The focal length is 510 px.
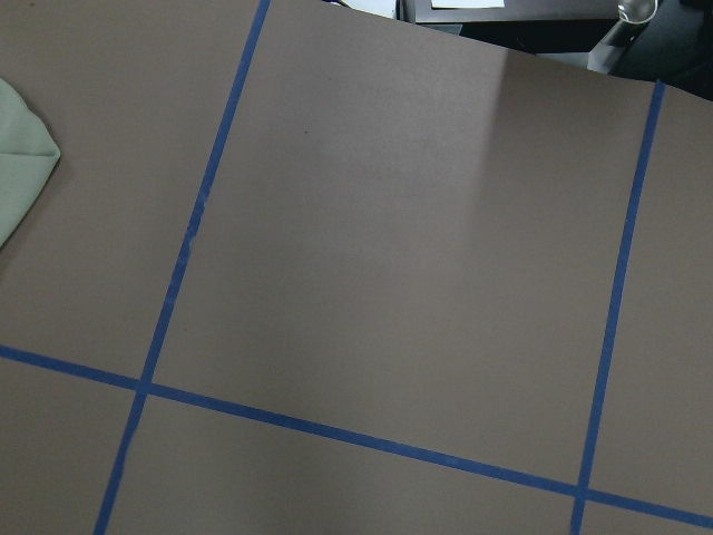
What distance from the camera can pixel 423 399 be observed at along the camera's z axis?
465 millimetres

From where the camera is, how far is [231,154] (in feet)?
1.60

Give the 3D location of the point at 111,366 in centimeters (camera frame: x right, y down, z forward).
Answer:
(-21.7, 8.9, 45.5)

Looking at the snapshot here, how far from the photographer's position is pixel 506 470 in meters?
0.46

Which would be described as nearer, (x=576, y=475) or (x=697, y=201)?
(x=576, y=475)

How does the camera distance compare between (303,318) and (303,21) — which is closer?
(303,318)

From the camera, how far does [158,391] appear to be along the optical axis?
1.490 ft

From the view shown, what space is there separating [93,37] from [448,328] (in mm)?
439

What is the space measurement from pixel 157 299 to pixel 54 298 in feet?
0.30

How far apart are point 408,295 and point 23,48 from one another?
436mm

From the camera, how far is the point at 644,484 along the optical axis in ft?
1.52

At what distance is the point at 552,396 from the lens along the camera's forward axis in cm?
47.1

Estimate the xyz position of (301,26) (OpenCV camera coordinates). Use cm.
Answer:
(-5.6, -23.6, 50.8)

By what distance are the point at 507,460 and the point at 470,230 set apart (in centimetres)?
21.2

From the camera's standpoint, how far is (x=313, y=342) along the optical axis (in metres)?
0.47

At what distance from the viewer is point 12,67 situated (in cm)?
48.8

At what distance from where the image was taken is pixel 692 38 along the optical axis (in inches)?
22.99

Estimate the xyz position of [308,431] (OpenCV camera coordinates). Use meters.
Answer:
(-0.044, 0.147, 0.456)

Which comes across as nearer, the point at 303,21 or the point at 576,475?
the point at 576,475

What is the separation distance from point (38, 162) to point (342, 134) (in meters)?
0.28

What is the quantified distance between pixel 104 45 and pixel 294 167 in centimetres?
22.0
